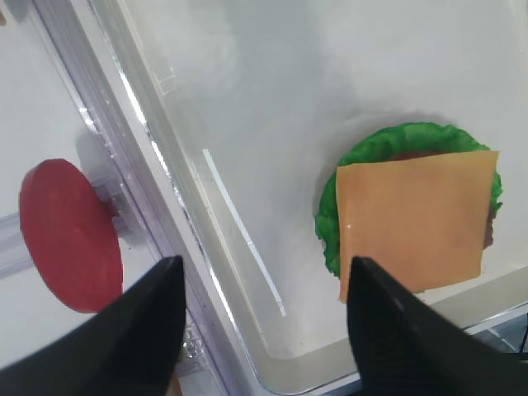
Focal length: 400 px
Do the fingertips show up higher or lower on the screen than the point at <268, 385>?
higher
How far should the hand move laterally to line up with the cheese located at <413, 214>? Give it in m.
0.082 m to the right
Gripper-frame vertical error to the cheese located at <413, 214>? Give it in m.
0.030 m down
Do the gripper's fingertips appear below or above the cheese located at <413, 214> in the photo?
below
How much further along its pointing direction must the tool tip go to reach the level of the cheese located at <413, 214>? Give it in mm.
98 mm
